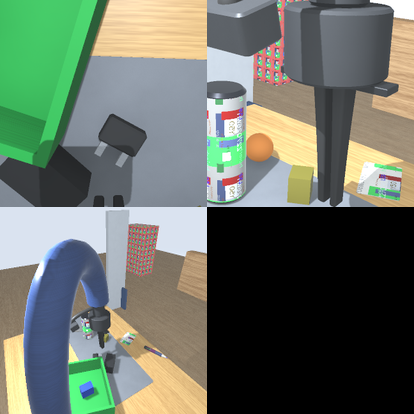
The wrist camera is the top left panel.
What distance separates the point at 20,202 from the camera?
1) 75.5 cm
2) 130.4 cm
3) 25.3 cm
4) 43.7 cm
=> 3
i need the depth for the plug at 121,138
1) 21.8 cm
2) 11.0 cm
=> 1
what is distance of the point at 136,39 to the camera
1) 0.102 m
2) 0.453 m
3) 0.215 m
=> 3
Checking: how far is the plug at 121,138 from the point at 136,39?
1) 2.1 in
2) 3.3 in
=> 2
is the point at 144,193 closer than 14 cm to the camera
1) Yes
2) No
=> 2
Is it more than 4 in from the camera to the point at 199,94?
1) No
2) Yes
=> 2
